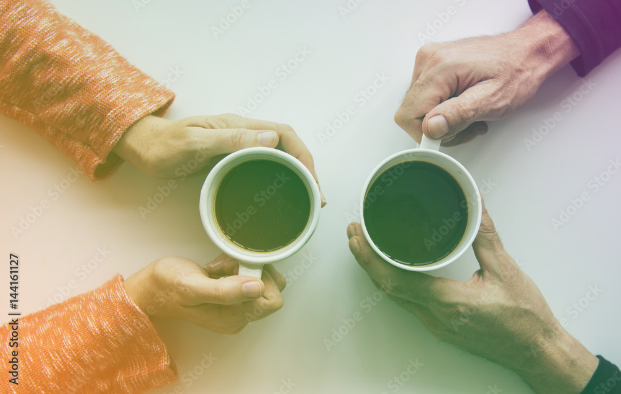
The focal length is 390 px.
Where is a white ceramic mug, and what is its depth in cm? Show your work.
Pixel: (461, 179)
Endpoints: (423, 135), (452, 262)
Span in the image = sqrt((452 - 423)**2 + (262 - 135)**2) = 130 px
Real span ~ 9.3 cm
Depth = focal length * real span / span in the image = 390 * 9.3 / 130 = 27.9 cm
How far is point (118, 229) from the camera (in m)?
0.368
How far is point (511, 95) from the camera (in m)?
0.339
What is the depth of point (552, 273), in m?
0.377
